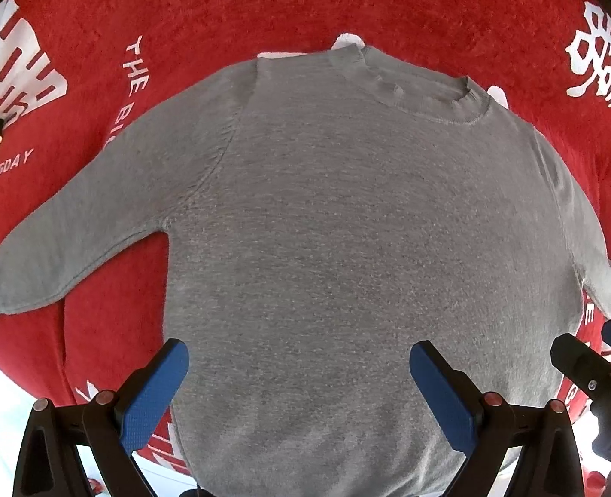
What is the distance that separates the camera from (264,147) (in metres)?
0.18

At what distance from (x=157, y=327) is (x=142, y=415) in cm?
13.1

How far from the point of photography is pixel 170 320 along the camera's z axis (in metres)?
0.17

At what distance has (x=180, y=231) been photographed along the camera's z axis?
17.7cm

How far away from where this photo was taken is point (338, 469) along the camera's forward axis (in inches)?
6.13

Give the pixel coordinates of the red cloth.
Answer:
(252,14)

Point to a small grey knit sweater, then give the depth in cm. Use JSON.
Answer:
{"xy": [338, 238], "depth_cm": 17.8}

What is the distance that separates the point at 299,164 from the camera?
184 mm

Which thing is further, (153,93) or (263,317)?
(153,93)

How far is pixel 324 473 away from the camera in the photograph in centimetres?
15.6

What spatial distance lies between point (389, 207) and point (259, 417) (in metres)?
0.18

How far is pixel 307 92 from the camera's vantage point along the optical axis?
197 mm

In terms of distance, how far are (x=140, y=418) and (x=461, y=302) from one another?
8.16 inches

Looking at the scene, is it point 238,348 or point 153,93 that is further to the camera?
point 153,93

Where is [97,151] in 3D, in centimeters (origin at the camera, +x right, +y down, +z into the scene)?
(-25.2, -12.4, 23.2)

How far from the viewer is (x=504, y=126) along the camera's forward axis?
199 mm

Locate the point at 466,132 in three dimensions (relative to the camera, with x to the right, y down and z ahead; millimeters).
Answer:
(151, -111, 198)

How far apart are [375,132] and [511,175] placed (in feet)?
0.48
